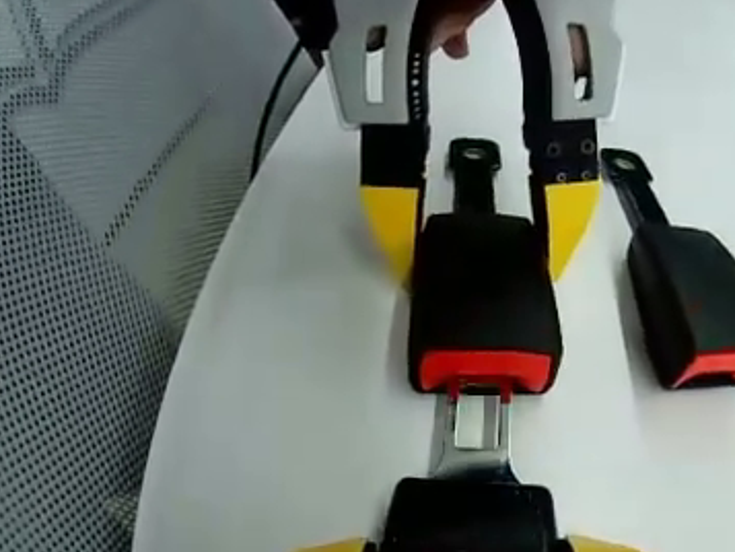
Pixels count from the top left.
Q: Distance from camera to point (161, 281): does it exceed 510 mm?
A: no
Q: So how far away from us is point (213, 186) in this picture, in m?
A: about 0.251 m
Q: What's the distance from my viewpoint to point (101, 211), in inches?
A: about 7.3 in
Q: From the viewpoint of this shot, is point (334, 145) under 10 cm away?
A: no
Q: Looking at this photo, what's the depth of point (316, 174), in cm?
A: about 25.5 cm
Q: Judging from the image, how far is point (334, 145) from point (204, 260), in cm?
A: about 10.7 cm
